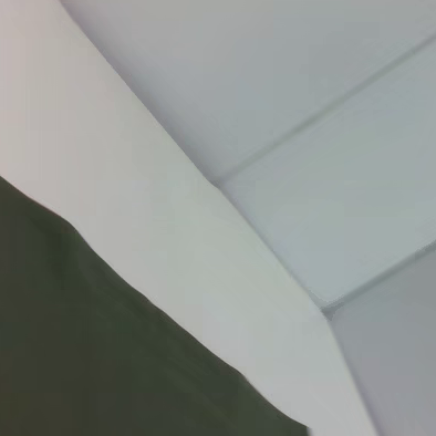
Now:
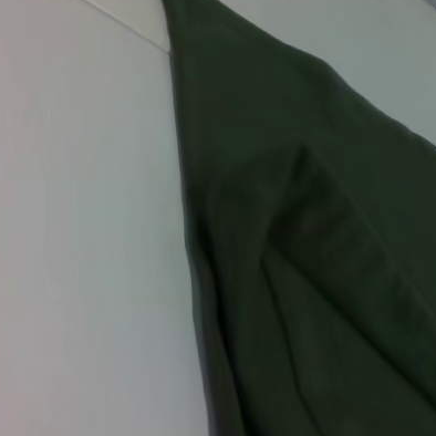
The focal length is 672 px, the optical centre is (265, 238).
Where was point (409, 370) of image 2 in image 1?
out of view
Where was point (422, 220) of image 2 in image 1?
[137, 406]
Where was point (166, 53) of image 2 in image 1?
out of view
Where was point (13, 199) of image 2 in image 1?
out of view
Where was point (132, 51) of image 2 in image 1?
out of view
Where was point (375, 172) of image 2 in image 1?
[97, 347]
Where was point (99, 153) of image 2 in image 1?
out of view
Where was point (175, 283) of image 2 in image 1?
out of view
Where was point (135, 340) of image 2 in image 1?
out of view
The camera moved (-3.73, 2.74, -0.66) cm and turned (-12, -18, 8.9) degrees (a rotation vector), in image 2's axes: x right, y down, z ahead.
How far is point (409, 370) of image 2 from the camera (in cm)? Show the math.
In image 1: out of view, so can't triangulate
Estimated depth ≈ 32.0 cm
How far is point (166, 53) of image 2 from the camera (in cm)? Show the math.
In image 1: out of view, so can't triangulate
Estimated depth ≈ 36.6 cm
